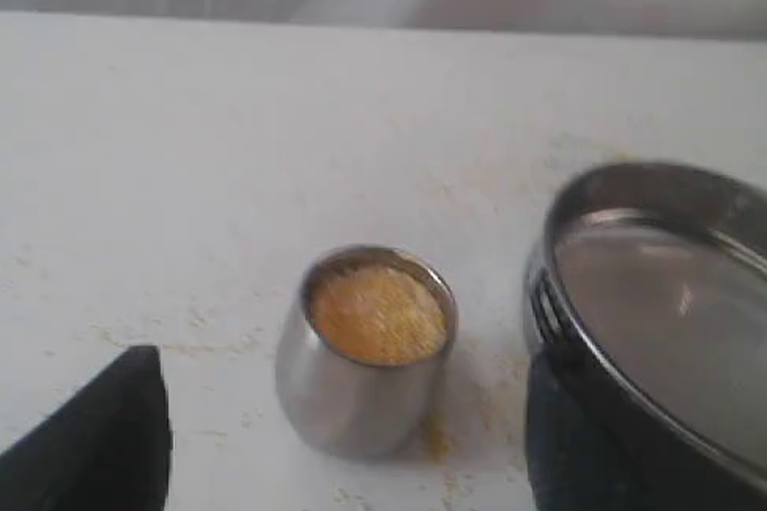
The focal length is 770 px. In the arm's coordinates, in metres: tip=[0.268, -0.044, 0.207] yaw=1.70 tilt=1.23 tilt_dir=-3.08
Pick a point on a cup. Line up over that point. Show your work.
Cup: pixel (364, 361)
Going straight down, the gripper lands: below the picture
Gap right in the picture ≈ 0.033 m
Gap up in the picture ≈ 0.111 m
Picture right, in the arm's axes = (cos(yaw), sin(yaw)) = (cos(1.70), sin(1.70)) = (-0.129, 0.992)
Picture up, in the arm's axes = (-sin(yaw), cos(yaw)) = (-0.992, -0.129)
Move = gap right × picture right + gap up × picture up = 0.033 × (-0.129, 0.992) + 0.111 × (-0.992, -0.129) = (-0.114, 0.018) m
Goal = tip + move = (0.268, -0.044) + (-0.114, 0.018) = (0.154, -0.026) m
Length of the move = √((-0.114)² + 0.018²) = 0.115 m
Lined up already (within 0.02 m)? 0.115 ≥ 0.02, so no
